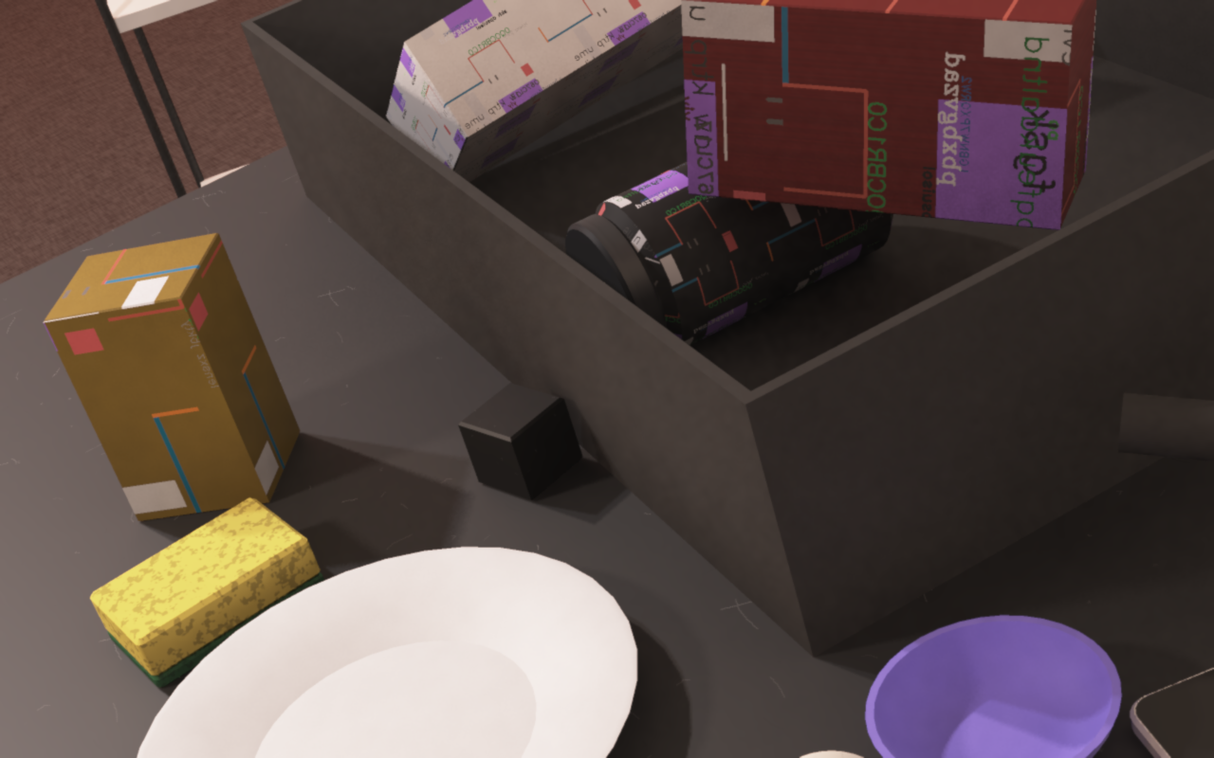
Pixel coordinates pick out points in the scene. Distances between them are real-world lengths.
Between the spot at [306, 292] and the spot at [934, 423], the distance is 19.5 inches.
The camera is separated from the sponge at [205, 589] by 34.2 inches.
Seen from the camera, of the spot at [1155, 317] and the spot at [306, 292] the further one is the spot at [306, 292].
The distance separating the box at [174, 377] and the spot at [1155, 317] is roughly 17.4 inches.
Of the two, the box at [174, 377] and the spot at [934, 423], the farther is the box at [174, 377].
